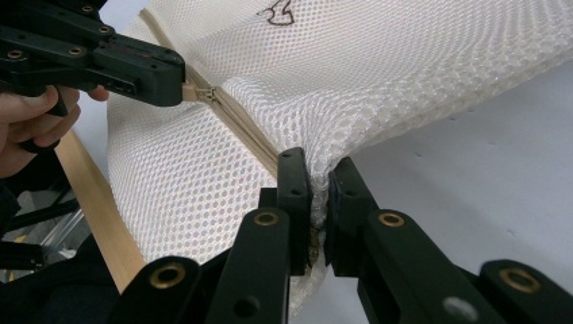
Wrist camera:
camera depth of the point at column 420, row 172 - 161 millimetres
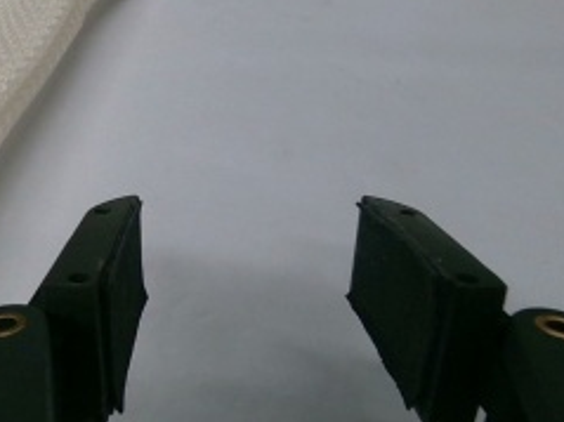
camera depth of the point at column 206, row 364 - 122 millimetres
